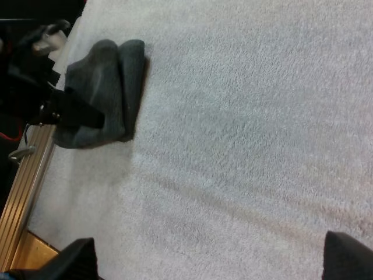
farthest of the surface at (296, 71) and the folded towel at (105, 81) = the folded towel at (105, 81)
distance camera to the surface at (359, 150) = 13.2 inches
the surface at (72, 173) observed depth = 24.1 inches
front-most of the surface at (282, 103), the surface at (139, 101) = the surface at (282, 103)
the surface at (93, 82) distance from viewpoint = 22.9 inches
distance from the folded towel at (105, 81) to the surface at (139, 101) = 2.3 inches
